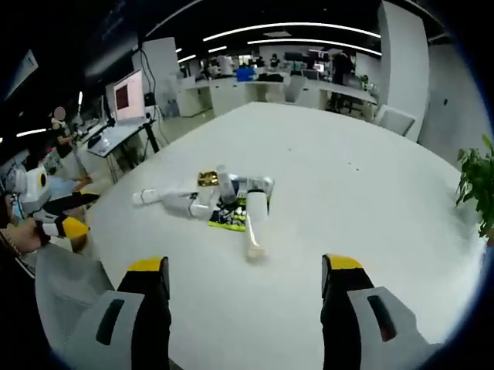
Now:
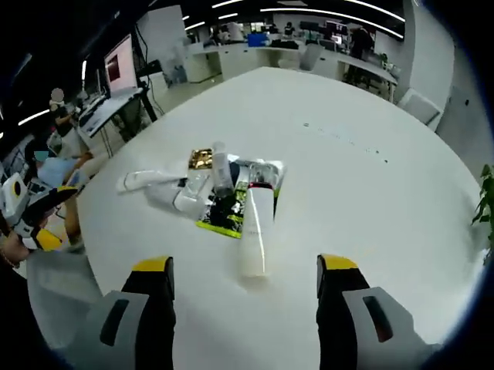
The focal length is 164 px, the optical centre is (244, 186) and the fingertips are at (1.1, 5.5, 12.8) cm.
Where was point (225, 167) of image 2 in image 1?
[228, 181]
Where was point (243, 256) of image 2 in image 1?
[247, 244]
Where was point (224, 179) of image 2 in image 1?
[228, 189]
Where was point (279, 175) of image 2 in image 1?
[269, 186]
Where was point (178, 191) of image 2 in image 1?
[191, 201]
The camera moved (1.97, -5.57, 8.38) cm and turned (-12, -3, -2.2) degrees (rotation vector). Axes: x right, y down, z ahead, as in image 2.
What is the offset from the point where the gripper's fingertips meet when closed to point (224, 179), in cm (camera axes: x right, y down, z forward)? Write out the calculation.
Same point in image 1: (228, 189)
Lens distortion: small
With the camera's turn undone = (228, 189) rotated by (12, 3, 2.2) degrees = (237, 154)
Disparity in y = 154 - 179 = -25 px
Pixels from centre = 154 - 186 = -32 px
Depth = (focal length · move down - pixels from centre · move ahead) / disparity = (164 · (-5.57) - (-32) · 8.38) / (-25) = (-913.48 - (-268.16)) / (-25) = -645.32 / (-25) = 25.8 cm
Right of the camera = (x - centre x) · depth / focal length = (224 - 244) · 25.8 / 164 = -3.1 cm
Down from the camera = (y - centre y) · depth / focal length = (179 - 186) · 25.8 / 164 = -1.1 cm
Offset = (right, down, depth) - fingertips = (-3.1, -1.1, 25.8) - (1.1, 5.5, 12.8) = (-4.2, -6.6, 13.0) cm
Between the fingers? no
